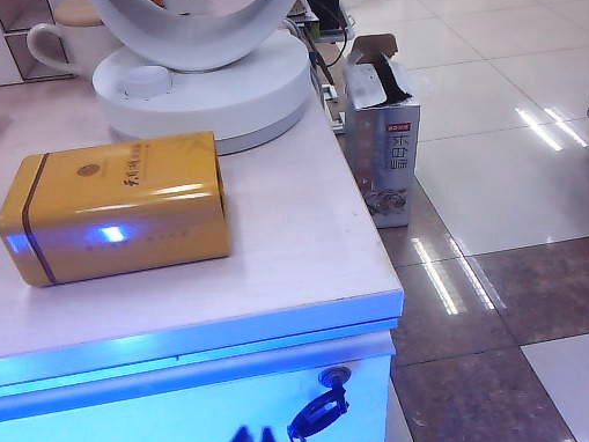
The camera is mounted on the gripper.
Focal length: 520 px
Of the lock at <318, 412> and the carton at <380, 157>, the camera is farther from the carton.
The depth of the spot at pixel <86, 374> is 328 millimetres.
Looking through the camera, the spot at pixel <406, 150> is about 1374 millimetres away.
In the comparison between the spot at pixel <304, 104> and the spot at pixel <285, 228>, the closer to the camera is the spot at pixel <285, 228>.
